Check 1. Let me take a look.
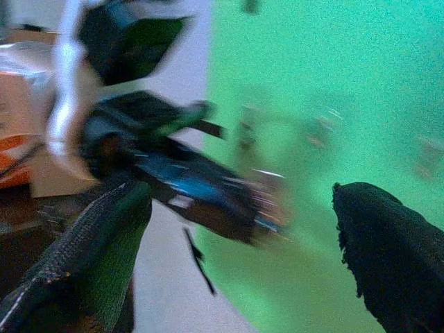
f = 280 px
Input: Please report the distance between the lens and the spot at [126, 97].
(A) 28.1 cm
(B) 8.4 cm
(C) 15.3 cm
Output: C
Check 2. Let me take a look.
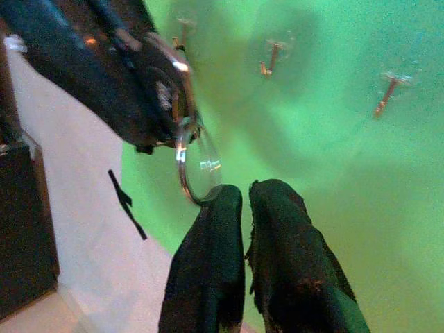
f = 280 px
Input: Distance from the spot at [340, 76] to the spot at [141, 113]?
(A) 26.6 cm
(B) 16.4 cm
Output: B
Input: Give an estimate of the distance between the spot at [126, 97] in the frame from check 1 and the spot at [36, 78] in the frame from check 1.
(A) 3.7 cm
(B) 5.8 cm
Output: B
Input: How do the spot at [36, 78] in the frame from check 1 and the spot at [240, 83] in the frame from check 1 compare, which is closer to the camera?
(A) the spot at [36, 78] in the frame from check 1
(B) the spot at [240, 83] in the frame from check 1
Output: A
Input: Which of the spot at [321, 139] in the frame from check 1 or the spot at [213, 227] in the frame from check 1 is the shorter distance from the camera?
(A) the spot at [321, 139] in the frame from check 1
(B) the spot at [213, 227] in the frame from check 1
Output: B
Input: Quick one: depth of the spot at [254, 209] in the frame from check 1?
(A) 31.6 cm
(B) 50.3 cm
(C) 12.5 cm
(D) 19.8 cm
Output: C
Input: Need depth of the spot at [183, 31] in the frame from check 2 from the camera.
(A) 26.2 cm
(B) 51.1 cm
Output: A
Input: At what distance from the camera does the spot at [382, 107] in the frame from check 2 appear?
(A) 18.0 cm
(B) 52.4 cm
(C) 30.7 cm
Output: A
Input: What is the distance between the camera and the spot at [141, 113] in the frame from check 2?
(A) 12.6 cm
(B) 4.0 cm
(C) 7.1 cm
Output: C
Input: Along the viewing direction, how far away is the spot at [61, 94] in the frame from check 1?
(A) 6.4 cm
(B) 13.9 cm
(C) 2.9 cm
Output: B
